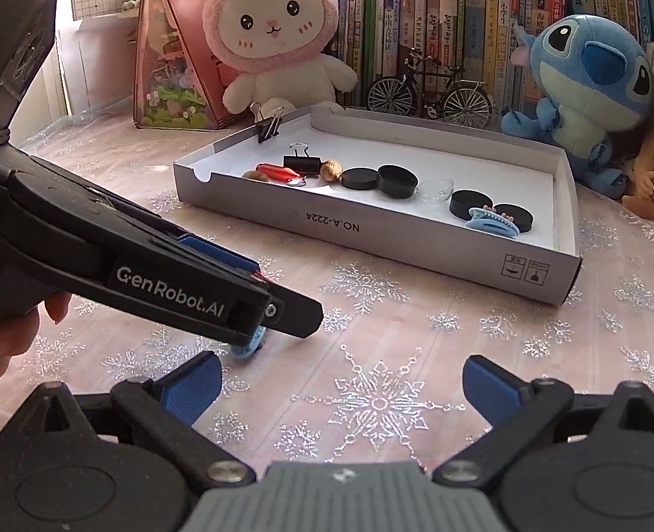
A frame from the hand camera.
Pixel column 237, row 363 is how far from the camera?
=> 18.8 cm.
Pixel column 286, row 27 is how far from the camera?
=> 40.2 cm.
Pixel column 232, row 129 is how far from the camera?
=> 50.7 cm.
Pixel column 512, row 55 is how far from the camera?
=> 40.9 cm.
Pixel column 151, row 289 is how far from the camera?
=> 10.2 cm.
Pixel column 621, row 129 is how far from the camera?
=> 32.7 cm.
